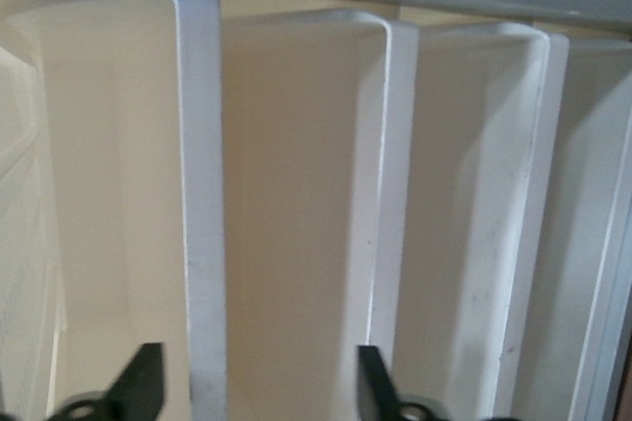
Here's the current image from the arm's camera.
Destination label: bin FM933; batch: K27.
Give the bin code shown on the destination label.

The bin code is FM933.

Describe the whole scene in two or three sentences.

Several white or cream drawers stand open in a row, seen sideways from close up, and the visible parts of their insides look empty. Their front edges have a few small dark marks. Two dark gripper fingers reach in from the bottom of the photo.

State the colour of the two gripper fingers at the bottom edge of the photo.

Black

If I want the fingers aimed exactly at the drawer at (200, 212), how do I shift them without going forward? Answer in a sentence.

The gripper is lined up with the drawer at (200, 212) once it moves 14 mm to the left and 63 mm up.

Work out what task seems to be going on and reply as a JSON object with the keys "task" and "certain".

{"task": "opening or closing drawers", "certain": false}

